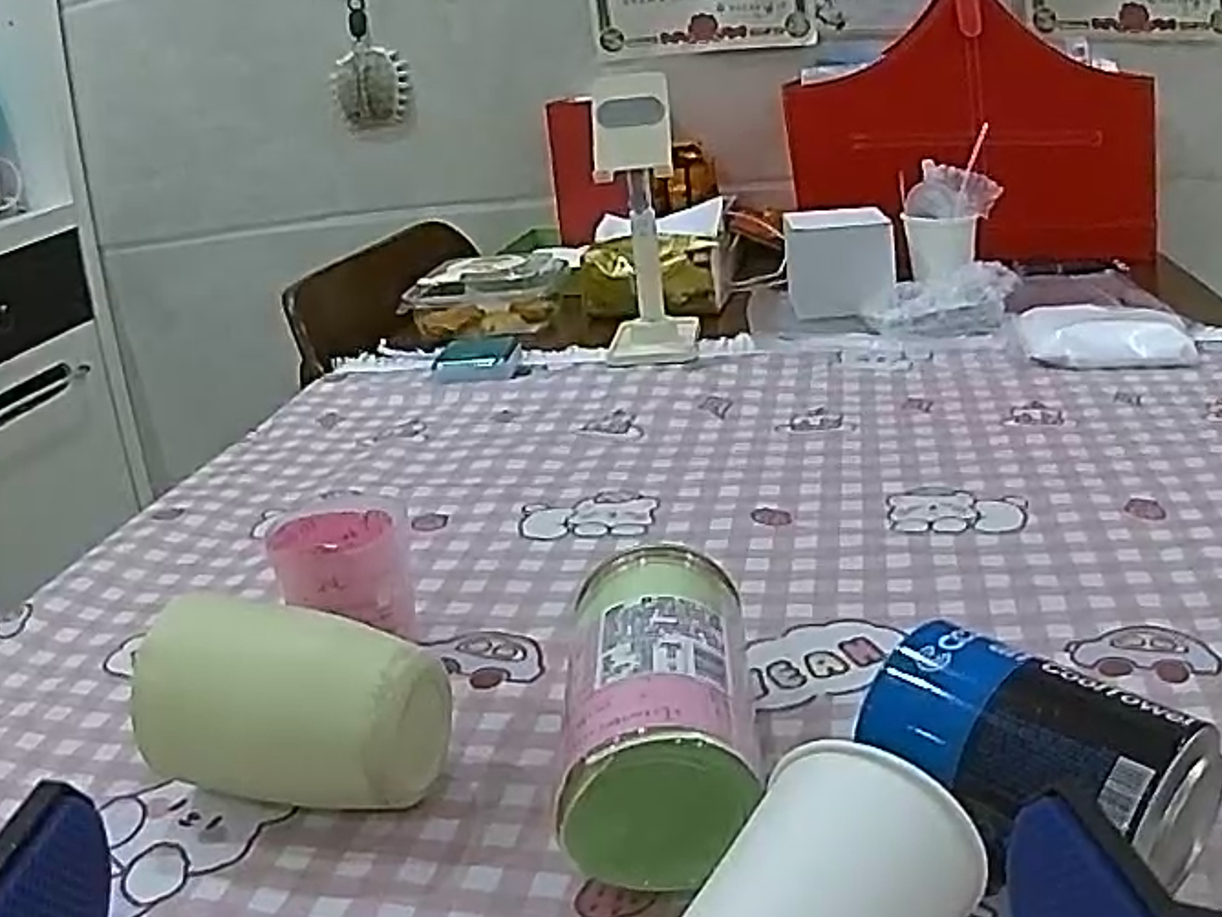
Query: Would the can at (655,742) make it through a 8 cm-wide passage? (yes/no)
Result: yes
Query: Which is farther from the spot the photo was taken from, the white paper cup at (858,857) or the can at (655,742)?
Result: the can
